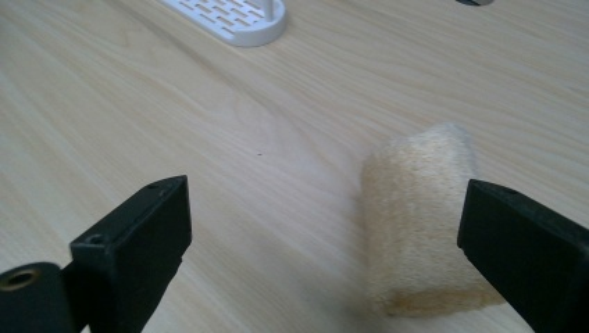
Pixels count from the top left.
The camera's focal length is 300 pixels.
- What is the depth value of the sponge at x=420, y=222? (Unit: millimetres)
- 124 mm
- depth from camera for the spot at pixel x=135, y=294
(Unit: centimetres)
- 6.4 cm
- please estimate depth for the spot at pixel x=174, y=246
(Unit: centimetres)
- 8.0 cm
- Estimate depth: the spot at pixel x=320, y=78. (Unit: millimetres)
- 249 mm
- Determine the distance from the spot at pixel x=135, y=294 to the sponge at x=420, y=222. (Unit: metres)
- 0.105 m
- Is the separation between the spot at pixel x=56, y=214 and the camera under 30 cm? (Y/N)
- Y
